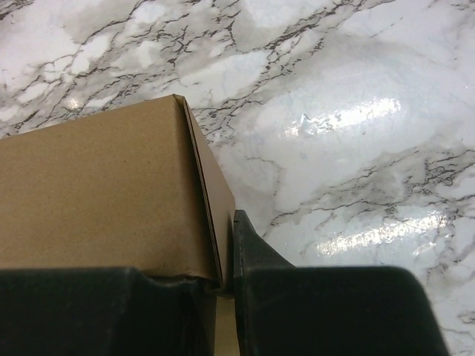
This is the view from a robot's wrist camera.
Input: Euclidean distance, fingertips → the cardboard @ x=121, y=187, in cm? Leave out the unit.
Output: 7.3
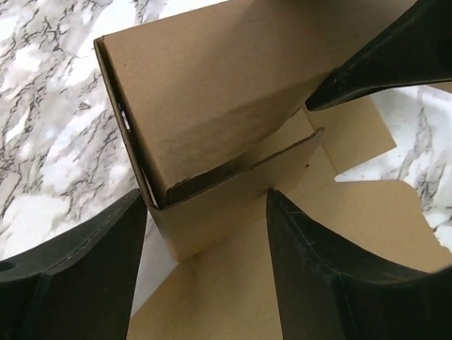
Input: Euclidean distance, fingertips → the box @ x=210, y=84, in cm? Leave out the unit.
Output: 5.2
